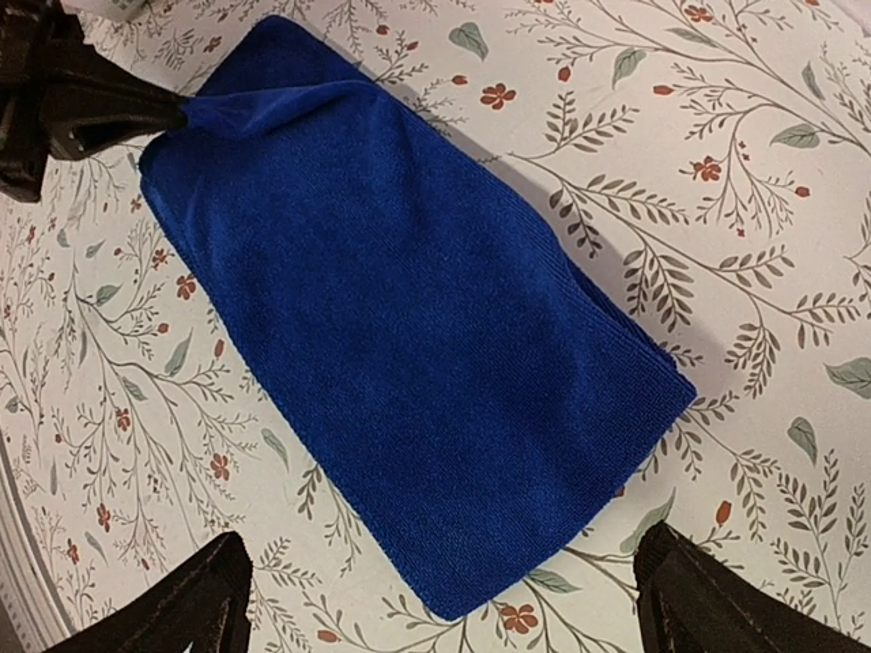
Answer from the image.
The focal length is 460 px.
Question: Tell me the width of the long royal-blue cloth towel near (467, 387) in the real world. Measure in mm. Use a full sentence.
Answer: The long royal-blue cloth towel near (467, 387) has a width of 140 mm.

Question: How far does the floral table cover near (687, 139) sit from the long royal-blue cloth towel near (467, 387)? Measure in mm. Use a full sentence.
Answer: The 3D distance between the long royal-blue cloth towel near (467, 387) and the floral table cover near (687, 139) comes to 153 mm.

